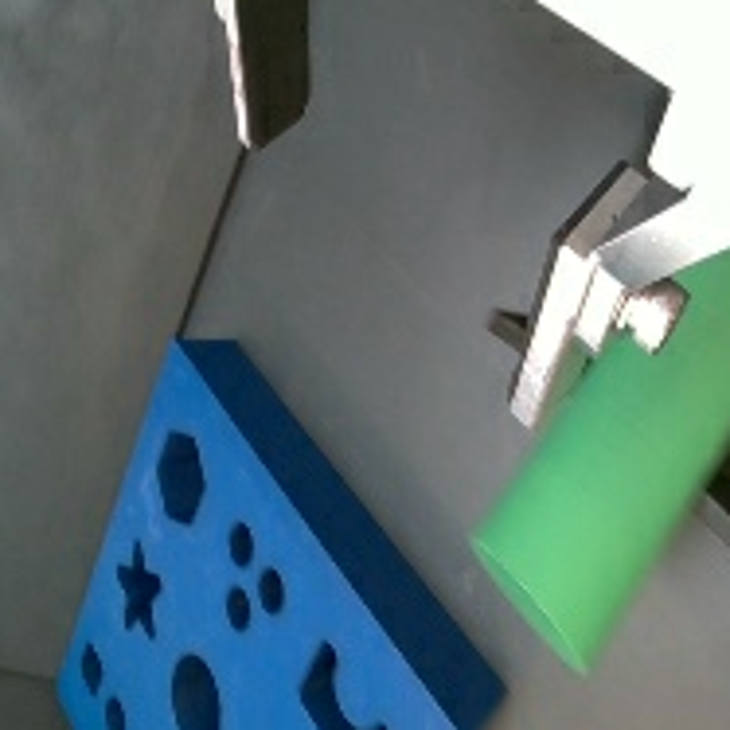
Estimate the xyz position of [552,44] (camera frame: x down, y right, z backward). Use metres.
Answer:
(-0.112, 0.087, -0.285)

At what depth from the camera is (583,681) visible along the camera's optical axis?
0.914 ft

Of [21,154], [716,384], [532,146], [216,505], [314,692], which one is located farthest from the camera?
[21,154]

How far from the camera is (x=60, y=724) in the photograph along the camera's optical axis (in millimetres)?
490

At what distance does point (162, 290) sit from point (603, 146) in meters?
0.280

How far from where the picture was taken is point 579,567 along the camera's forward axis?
6.78 inches

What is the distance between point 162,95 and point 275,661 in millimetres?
255

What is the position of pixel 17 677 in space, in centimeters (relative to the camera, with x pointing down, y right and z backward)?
(19.5, -28.9, -49.9)

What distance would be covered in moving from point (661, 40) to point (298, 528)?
0.261 meters

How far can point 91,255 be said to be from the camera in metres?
0.392

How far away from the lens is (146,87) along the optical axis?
0.363 metres

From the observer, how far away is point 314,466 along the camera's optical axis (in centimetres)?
34.5

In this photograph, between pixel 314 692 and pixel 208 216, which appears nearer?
pixel 314 692

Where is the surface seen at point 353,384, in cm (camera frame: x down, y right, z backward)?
(0.8, -0.7, -34.8)

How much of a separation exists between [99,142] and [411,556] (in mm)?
263

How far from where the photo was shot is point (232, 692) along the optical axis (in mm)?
332

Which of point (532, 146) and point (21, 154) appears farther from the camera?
point (21, 154)

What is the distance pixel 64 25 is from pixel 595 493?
1.115 feet

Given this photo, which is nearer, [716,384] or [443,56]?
[716,384]

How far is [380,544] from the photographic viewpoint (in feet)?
1.069

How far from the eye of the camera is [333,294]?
0.355m

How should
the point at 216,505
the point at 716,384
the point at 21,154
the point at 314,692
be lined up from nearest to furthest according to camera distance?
the point at 716,384 → the point at 314,692 → the point at 216,505 → the point at 21,154
